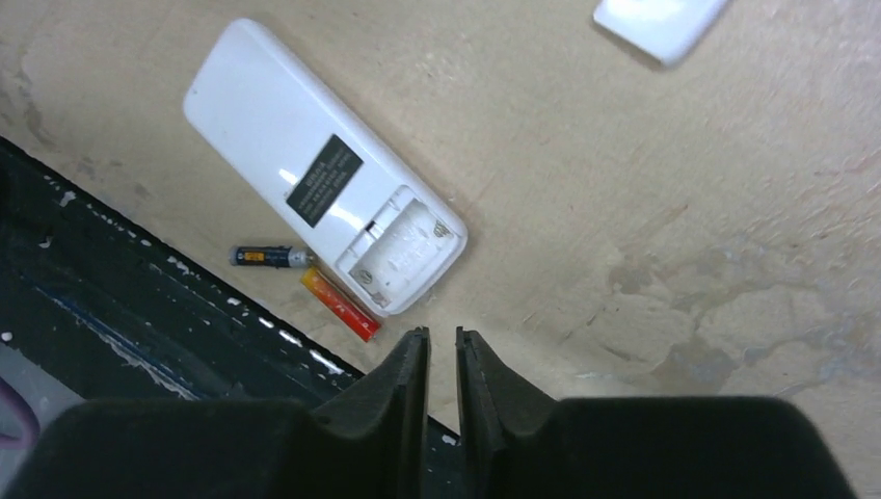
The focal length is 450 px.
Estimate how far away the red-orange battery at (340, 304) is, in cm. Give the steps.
True span ≈ 4.2 cm
Endpoints: (305, 274), (374, 334)
Span in the image = sqrt((374 - 305)^2 + (334 - 274)^2) = 91 px
Distance from the camera = focal length * true span / span in the image = 450 * 4.2 / 91 = 20.8 cm
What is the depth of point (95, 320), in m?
0.249
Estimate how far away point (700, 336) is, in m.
0.176
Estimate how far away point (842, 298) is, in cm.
16.1
